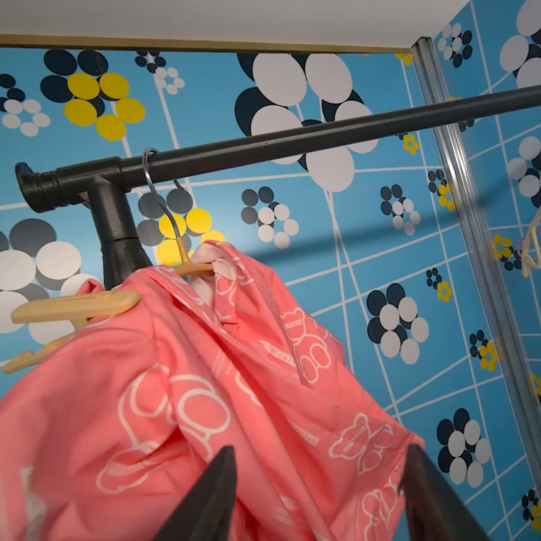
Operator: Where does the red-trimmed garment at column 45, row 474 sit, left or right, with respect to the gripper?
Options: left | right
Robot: left
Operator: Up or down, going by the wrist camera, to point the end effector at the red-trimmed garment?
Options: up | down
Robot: down
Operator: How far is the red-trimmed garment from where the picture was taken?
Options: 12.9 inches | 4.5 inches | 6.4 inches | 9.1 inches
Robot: 4.5 inches
